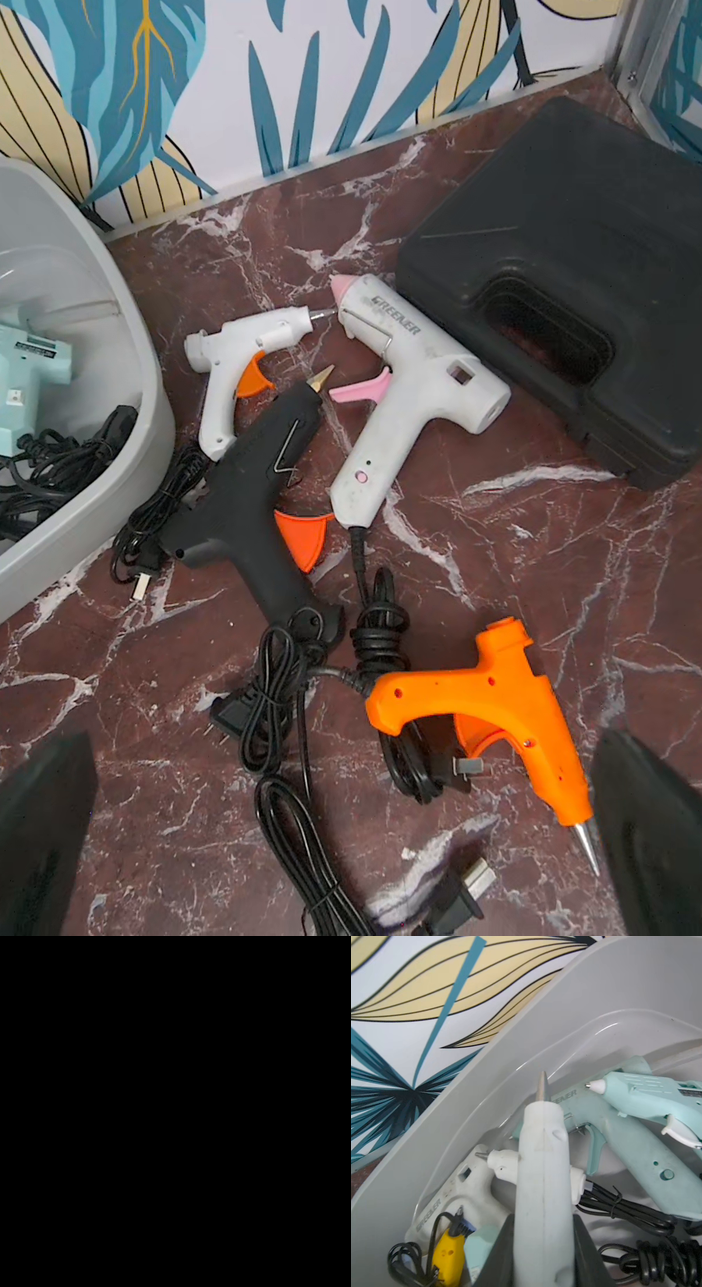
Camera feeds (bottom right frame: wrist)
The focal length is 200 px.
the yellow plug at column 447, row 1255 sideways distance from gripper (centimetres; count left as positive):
10
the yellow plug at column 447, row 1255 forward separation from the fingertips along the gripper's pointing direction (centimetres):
6
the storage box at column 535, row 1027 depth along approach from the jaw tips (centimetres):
17
